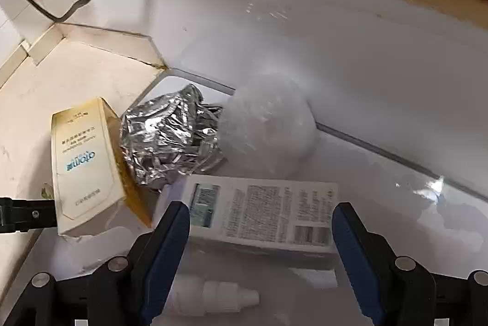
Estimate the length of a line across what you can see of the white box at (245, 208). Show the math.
True size ≈ 3.9 cm
Edge pixels: (243, 246), (248, 178)
Size in the image = √((248 − 243)² + (246 − 178)²) = 68 px
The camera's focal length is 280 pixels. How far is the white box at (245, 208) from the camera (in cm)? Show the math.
Distance = focal length × true size ÷ size in the image = 280 × 3.9 ÷ 68 = 16.1 cm
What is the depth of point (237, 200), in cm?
15.7
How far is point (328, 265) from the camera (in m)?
0.16
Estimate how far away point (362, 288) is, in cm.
7.5
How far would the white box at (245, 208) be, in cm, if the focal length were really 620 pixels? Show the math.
Distance = focal length × true size ÷ size in the image = 620 × 3.9 ÷ 68 = 35.6 cm
